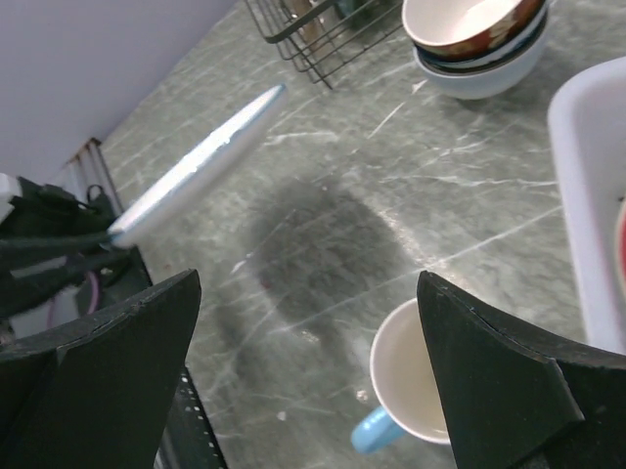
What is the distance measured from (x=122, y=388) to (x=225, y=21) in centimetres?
80.1

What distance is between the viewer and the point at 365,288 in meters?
0.373

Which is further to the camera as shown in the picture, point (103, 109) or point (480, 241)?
point (103, 109)

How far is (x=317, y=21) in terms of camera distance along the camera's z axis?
501 millimetres

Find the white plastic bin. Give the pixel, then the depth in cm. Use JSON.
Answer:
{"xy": [587, 195], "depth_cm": 21.8}

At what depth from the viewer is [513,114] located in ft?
1.231

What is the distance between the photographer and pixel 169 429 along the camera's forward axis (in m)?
0.409

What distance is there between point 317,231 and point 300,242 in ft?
0.076

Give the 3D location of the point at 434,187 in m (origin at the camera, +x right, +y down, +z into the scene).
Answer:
(0.114, -0.045, 0.383)

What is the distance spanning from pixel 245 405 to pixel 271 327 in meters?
0.079

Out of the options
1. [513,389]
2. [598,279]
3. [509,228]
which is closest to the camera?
[513,389]

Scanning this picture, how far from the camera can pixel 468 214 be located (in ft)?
1.166

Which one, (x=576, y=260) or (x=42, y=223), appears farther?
(x=42, y=223)

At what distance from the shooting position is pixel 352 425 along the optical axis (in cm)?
32.6

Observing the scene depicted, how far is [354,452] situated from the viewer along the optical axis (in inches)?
12.45

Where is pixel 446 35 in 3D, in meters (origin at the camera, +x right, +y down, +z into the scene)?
(0.117, -0.183, 0.354)

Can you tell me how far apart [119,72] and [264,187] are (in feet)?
1.557

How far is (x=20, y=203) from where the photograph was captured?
47.3cm

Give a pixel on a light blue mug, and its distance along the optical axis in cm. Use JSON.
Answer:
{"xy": [416, 391], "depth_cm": 26.6}
